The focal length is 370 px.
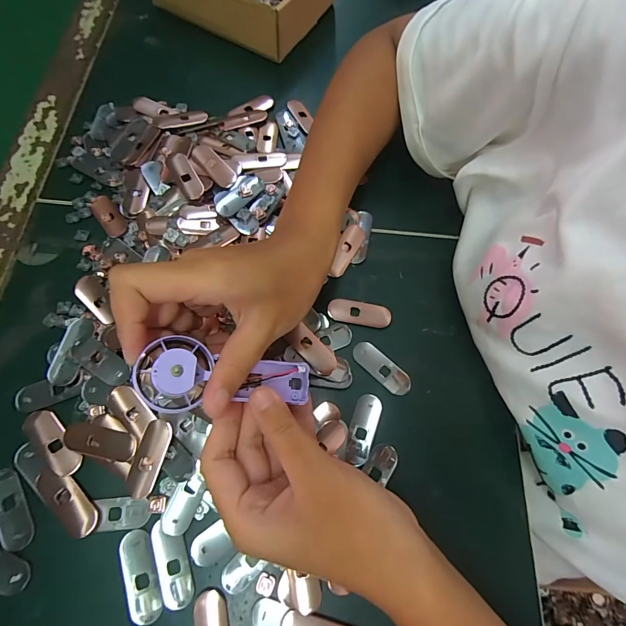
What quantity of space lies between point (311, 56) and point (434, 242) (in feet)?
0.91

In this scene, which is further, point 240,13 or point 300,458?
point 240,13

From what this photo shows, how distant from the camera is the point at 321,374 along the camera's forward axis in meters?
0.27

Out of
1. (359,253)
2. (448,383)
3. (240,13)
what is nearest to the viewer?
(448,383)

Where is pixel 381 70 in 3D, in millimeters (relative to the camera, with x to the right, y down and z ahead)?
(56, -197, 298)

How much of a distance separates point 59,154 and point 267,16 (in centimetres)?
23.6

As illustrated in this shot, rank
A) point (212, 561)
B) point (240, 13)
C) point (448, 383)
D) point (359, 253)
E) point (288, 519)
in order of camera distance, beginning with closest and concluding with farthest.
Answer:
point (288, 519) < point (212, 561) < point (448, 383) < point (359, 253) < point (240, 13)

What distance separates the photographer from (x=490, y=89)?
9.30 inches

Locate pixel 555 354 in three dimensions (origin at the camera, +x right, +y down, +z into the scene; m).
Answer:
(0.148, 0.025, 0.224)

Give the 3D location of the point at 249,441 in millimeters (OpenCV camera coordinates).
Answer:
(-36, 73, 210)

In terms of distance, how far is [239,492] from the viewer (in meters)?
0.18

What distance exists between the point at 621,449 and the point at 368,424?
142mm

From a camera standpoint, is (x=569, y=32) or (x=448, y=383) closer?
(x=569, y=32)

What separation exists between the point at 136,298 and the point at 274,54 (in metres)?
0.34

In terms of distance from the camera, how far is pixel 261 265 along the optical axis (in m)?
0.20

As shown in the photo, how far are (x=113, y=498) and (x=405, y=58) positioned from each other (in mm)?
376

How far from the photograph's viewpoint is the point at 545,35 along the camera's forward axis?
0.630ft

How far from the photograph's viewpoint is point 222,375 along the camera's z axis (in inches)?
7.26

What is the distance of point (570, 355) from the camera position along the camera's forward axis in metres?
0.22

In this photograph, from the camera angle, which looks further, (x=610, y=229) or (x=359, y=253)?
(x=359, y=253)

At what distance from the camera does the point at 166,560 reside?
0.23 metres

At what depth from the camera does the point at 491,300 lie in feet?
0.83

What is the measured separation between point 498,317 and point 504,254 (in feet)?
0.14
